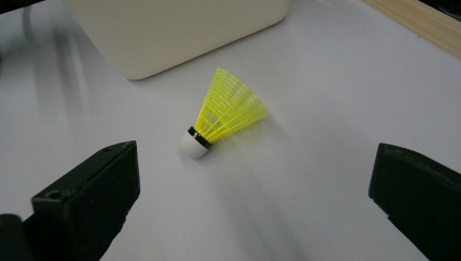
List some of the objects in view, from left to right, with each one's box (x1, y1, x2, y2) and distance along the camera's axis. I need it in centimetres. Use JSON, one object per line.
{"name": "white plastic box", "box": [63, 0, 290, 79], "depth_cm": 24.1}
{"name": "yellow shuttlecock", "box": [180, 67, 267, 158], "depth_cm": 20.3}

